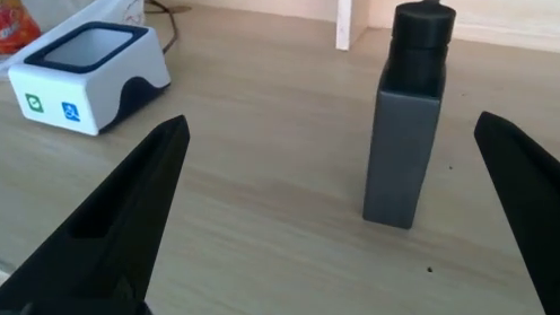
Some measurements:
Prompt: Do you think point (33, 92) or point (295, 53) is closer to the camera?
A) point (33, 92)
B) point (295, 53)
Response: A) point (33, 92)

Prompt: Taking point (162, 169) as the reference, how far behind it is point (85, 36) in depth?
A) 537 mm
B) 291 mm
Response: B) 291 mm

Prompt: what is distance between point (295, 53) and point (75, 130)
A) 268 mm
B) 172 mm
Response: A) 268 mm

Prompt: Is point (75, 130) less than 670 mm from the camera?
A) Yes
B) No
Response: A) Yes

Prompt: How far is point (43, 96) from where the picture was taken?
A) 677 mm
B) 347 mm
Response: B) 347 mm

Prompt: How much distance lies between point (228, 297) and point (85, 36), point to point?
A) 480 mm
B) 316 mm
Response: B) 316 mm

